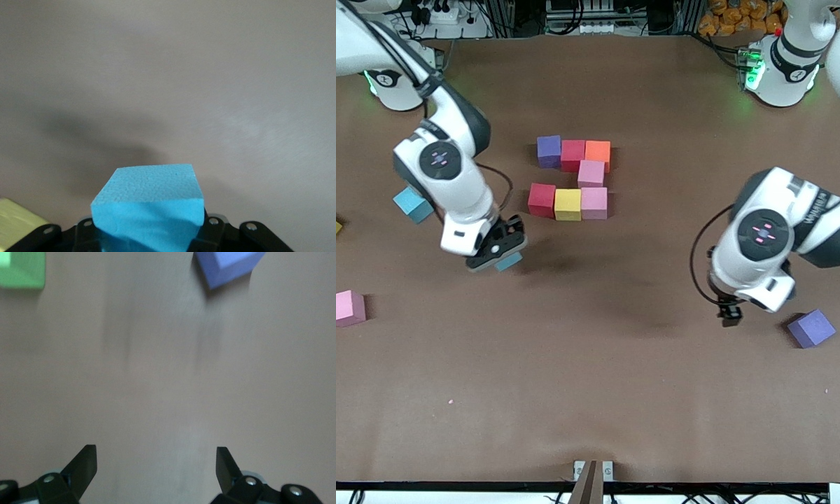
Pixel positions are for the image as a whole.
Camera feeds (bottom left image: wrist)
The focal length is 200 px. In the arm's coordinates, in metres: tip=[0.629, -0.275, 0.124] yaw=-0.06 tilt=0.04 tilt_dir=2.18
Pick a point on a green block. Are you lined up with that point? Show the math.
Green block: at (21, 269)
Where the gripper would land: (164, 418)
Error right in the image: about -0.169 m
Error up in the image: about 0.194 m
Image right, in the arm's axes = (cos(yaw), sin(yaw)) = (cos(-0.06), sin(-0.06)) = (0.998, -0.060)
Image up, in the arm's axes = (-sin(yaw), cos(yaw)) = (0.060, 0.998)
Move = error right * image right + error up * image up = -0.169 * (0.998, -0.060) + 0.194 * (0.060, 0.998) = (-0.157, 0.204) m
New position = tip + move = (0.629, -0.275) + (-0.157, 0.204) = (0.472, -0.071) m
Distance to move = sqrt((-0.157)^2 + 0.204^2) = 0.257 m
Lined up (within 0.02 m)? 0.257 >= 0.02, so no
